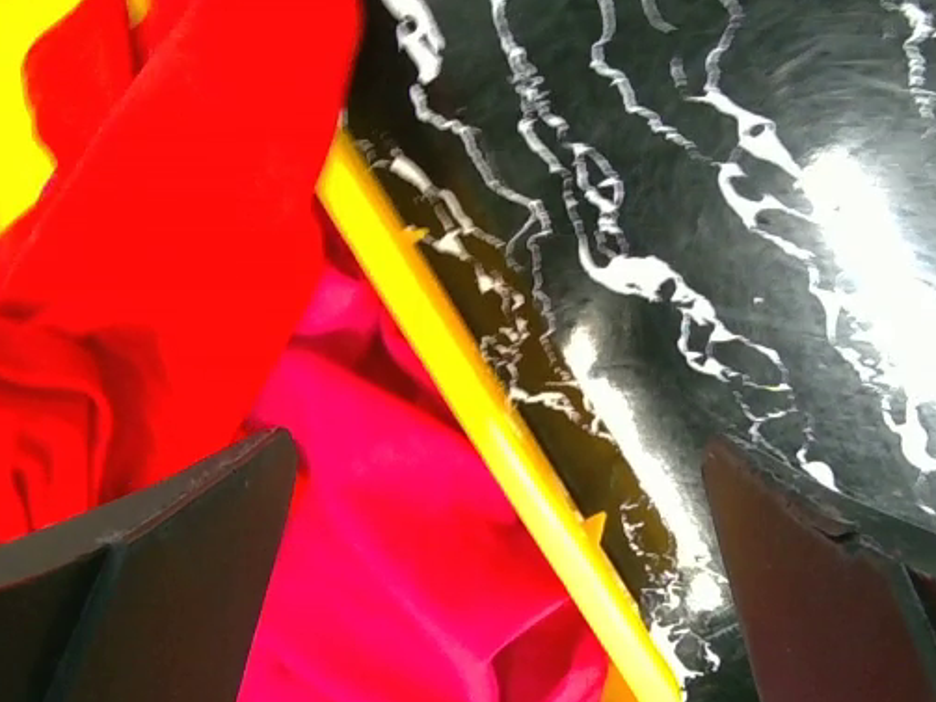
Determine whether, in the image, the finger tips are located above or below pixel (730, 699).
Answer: above
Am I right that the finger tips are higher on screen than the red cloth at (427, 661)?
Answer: yes
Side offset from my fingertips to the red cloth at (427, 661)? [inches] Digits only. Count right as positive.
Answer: -0.9
